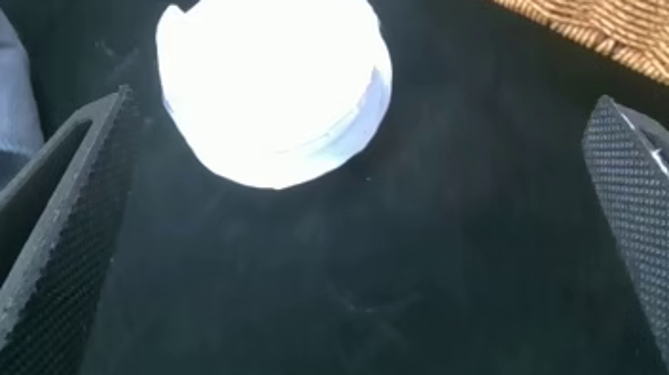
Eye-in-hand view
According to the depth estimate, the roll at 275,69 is 262 millimeters from the camera.
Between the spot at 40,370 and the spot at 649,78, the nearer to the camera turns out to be the spot at 40,370.
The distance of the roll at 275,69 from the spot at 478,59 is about 94 millimeters.
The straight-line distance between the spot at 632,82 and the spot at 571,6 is 42 millimeters.
